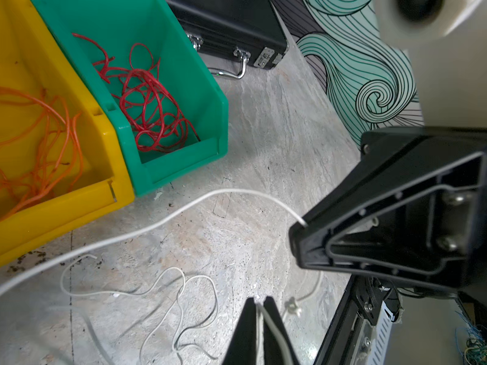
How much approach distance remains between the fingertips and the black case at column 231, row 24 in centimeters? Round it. Close to 33 centimetres.
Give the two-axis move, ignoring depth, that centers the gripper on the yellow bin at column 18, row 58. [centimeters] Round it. It needs 22 centimetres to the left and 10 centimetres up.
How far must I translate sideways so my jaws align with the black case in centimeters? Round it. 4 centimetres to the left to line up with the black case.
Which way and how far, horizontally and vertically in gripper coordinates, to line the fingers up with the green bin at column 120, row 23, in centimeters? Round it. To center the green bin at column 120, row 23 on the tool axis, the gripper moves 15 centimetres to the left and 14 centimetres up.
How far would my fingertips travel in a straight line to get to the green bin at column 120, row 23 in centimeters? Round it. The gap is 30 centimetres.
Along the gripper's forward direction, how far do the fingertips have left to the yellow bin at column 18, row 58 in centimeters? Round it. About 17 centimetres along the axis.
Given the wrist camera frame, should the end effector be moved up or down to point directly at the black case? In the picture, up.
